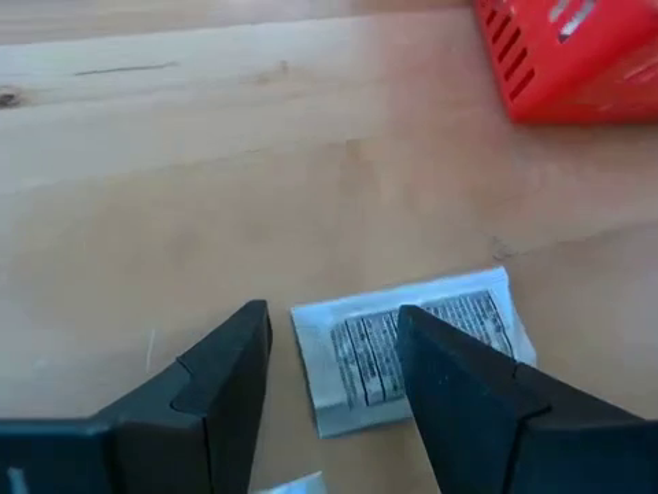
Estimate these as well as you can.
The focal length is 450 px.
(1) distance from camera to pixel 550,217?
Solution: That's 11.8 centimeters.
(2) Where along the depth axis is pixel 488,254, counting from the camera?
Solution: Maybe 11.1 centimeters.
(3) the depth at pixel 184,349?
Solution: Approximately 8.9 centimeters.
(4) I'd like to know which is nearer the camera: pixel 647,121 or pixel 472,298.
Solution: Pixel 472,298 is closer.
(5) Range to pixel 283,158?
Solution: Around 10.4 centimeters.
(6) Estimate the distance that separates pixel 218,214 and pixel 283,158.
Solution: The distance is about 2.0 centimeters.
